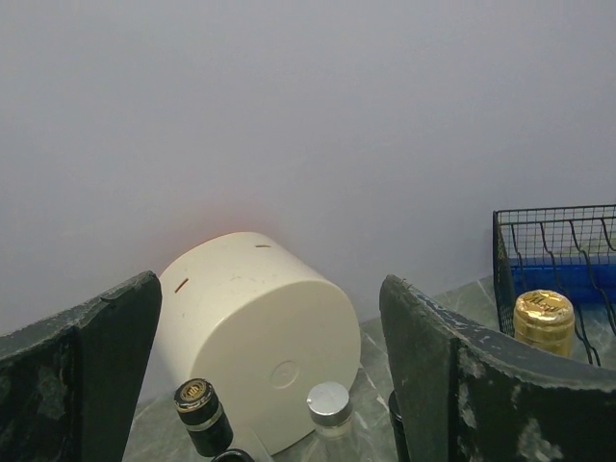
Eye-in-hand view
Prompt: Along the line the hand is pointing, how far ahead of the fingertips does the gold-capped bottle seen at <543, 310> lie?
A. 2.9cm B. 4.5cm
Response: A. 2.9cm

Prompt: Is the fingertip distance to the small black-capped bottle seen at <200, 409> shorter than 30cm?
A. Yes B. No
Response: A. Yes

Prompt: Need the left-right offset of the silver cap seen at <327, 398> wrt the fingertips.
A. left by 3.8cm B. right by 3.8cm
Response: B. right by 3.8cm

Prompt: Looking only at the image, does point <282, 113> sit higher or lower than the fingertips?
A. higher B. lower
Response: A. higher

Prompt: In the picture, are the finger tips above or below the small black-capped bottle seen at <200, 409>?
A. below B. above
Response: B. above

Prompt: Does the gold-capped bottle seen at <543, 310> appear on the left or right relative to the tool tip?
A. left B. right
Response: B. right

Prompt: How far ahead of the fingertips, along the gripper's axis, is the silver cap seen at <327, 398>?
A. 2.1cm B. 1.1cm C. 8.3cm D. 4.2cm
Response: A. 2.1cm

